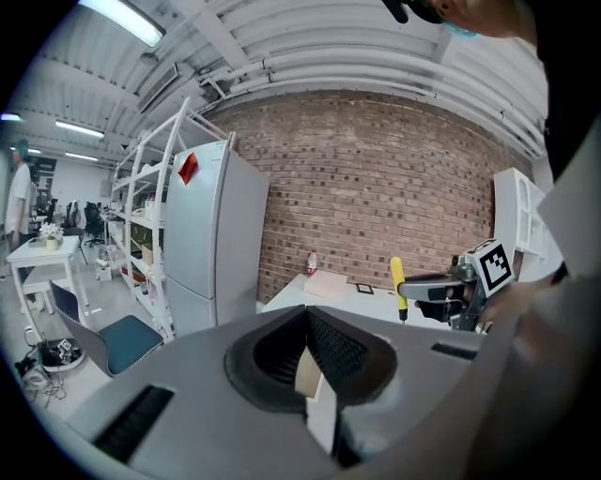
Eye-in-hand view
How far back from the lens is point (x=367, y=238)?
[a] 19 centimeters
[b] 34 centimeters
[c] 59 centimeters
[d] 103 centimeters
d
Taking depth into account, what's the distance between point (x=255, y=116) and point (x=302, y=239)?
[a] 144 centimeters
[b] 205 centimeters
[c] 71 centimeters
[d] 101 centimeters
a
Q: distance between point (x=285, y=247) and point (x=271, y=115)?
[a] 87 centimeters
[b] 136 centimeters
b
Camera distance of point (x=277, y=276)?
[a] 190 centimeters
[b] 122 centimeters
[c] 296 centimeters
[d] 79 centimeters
b
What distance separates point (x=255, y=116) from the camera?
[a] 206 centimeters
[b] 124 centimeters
b
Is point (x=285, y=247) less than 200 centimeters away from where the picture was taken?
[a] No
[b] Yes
b
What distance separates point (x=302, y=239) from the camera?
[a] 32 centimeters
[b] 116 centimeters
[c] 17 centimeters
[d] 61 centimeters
b
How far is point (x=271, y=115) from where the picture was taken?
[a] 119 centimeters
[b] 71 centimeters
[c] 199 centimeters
a
